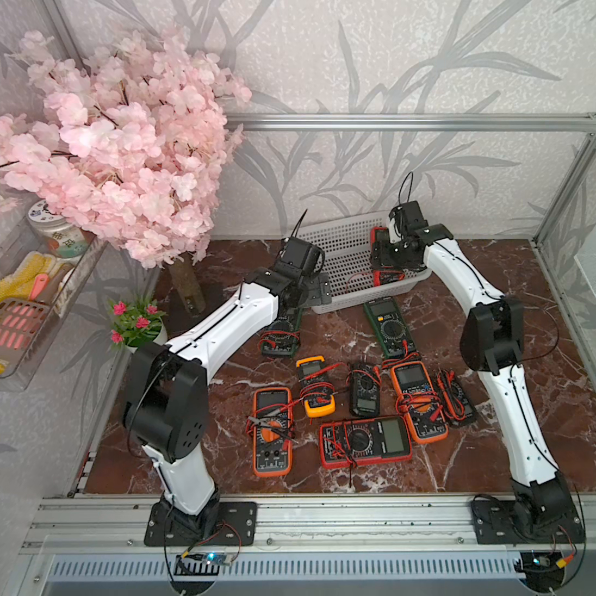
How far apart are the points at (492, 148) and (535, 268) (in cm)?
37.5
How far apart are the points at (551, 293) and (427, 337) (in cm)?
40.4
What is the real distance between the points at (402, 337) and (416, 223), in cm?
28.6
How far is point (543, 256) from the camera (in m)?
1.253
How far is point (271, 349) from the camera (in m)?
0.955
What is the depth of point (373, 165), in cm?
108.4
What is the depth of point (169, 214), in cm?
63.9
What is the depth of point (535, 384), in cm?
93.4
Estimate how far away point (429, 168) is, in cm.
109.3
